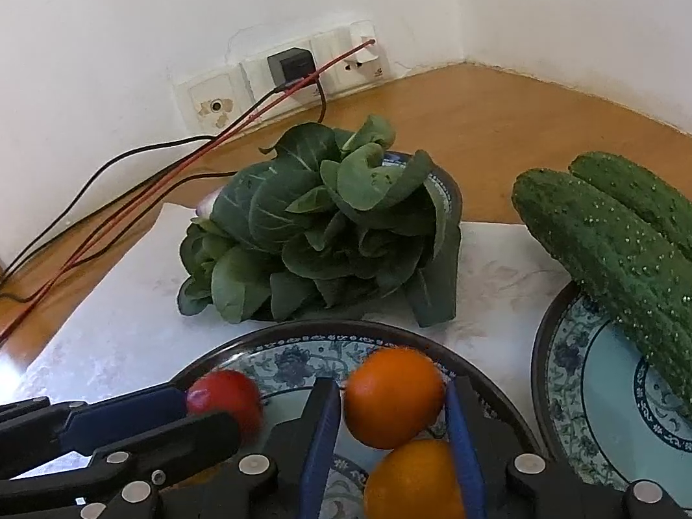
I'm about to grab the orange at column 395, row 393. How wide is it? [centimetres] approx. 3.1 centimetres
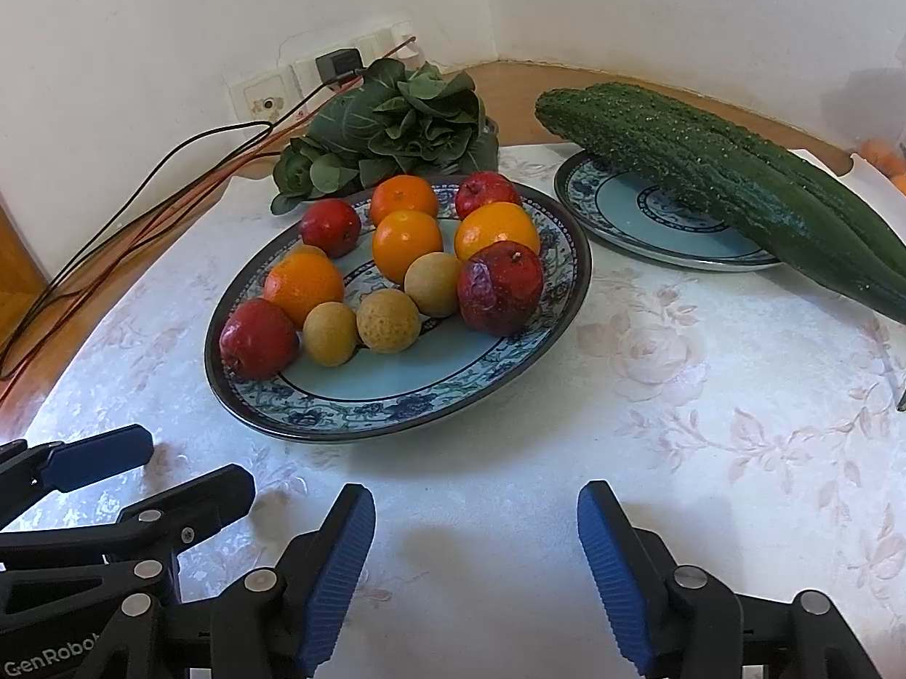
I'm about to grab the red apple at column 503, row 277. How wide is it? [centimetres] approx. 2.9 centimetres
